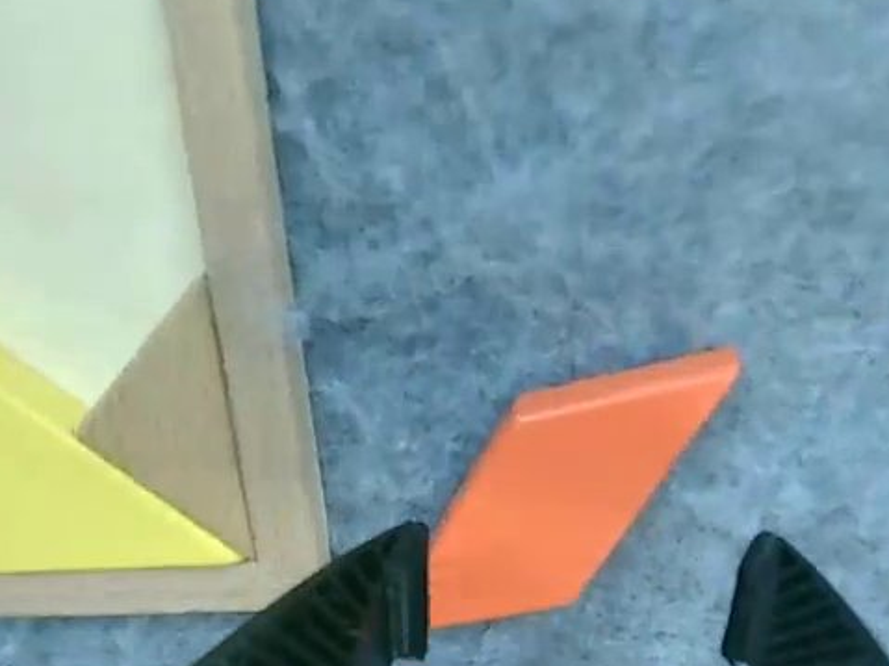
Question: If this photo were printed on thin paper, held up to a light and viewed from the back, on which side would the orange parallelogram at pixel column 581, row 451 be: left or right?
Answer: Left.

Question: Splitting the image down the middle and listing items per half, on which half's list, right or left, does the orange parallelogram not appear?
Answer: Left.

